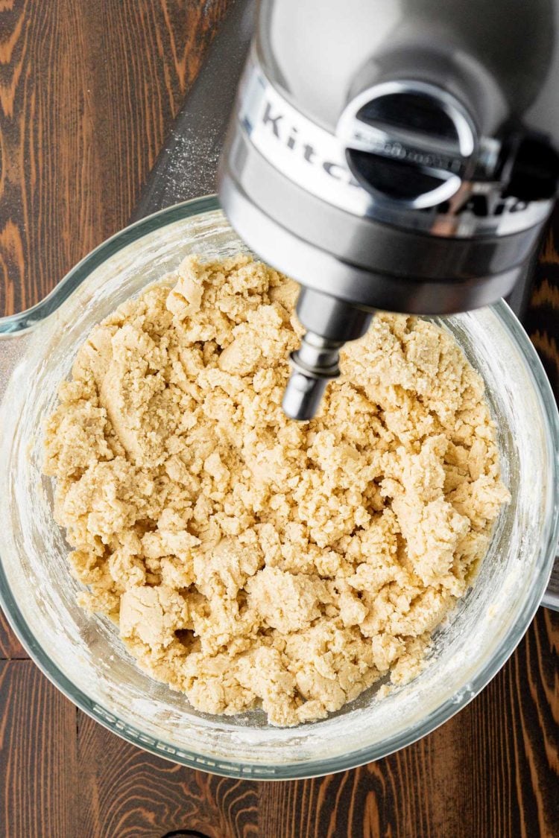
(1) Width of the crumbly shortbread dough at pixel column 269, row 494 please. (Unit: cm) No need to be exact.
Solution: Maybe 18 centimeters.
